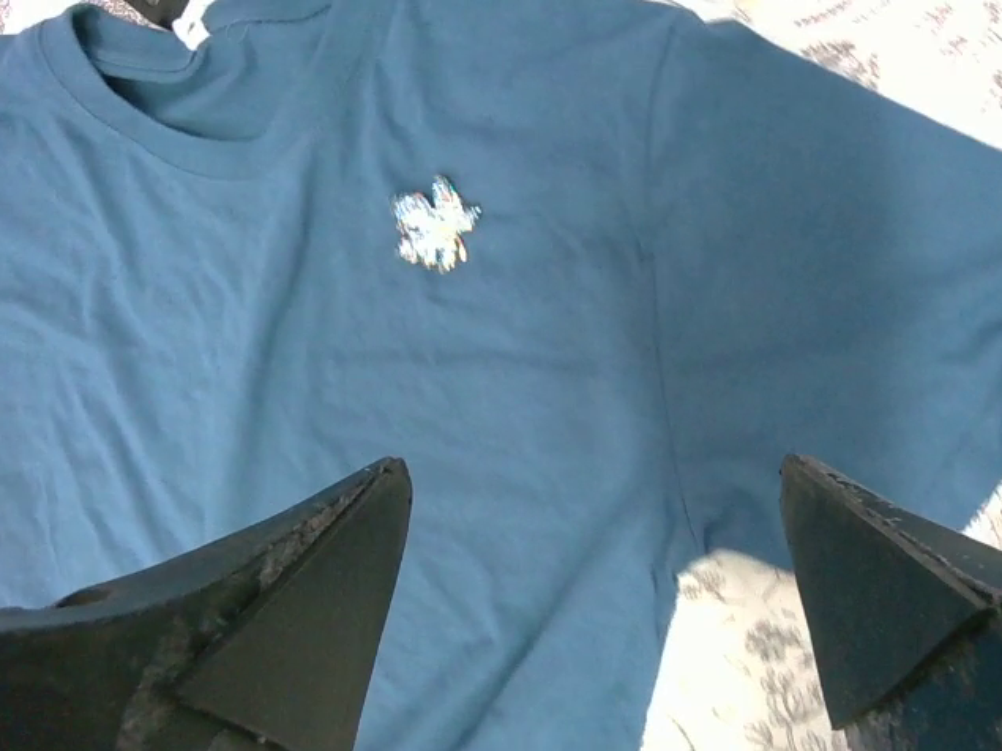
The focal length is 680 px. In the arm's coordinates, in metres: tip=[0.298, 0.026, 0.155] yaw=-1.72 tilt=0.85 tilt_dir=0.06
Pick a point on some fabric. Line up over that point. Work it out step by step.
Fabric: pixel (773, 275)
Going straight down, the gripper lands at: (680, 412)
Error right in the image: about 0.039 m
Error up in the image: about 0.057 m
Image right, in the arm's axes = (cos(yaw), sin(yaw)) = (cos(-1.72), sin(-1.72)) = (-0.149, -0.989)
Image up, in the arm's axes = (-sin(yaw), cos(yaw)) = (0.989, -0.149)
Move = error right * image right + error up * image up = 0.039 * (-0.149, -0.989) + 0.057 * (0.989, -0.149) = (0.051, -0.047) m
Goal = tip + move = (0.298, 0.026) + (0.051, -0.047) = (0.349, -0.021) m
Length of the move = sqrt(0.051^2 + (-0.047)^2) = 0.069 m
Lined up already (within 0.02 m)? 0.069 >= 0.02, so no
